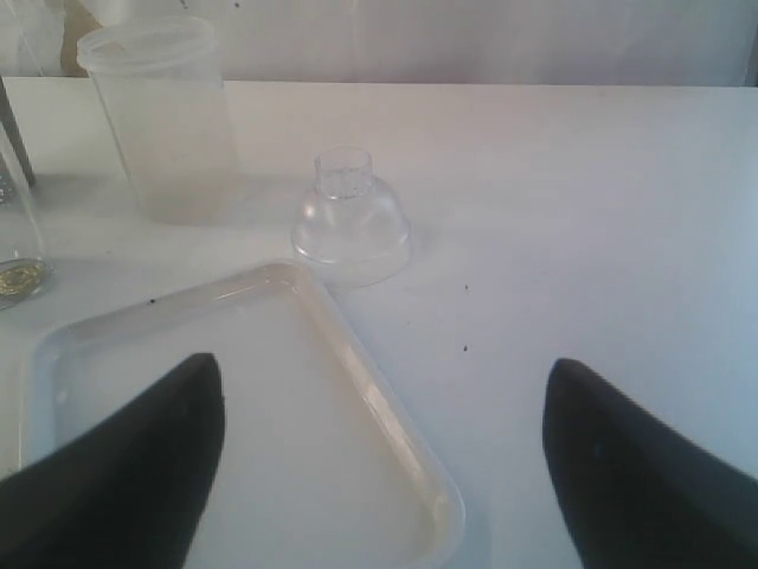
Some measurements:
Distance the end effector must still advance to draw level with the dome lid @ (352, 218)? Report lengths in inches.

10.8 in

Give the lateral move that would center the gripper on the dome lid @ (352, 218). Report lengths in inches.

Left: 0.6 in

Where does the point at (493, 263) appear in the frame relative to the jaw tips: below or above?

Above

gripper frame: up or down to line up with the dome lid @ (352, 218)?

Down

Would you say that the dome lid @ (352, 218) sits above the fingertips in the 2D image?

Yes

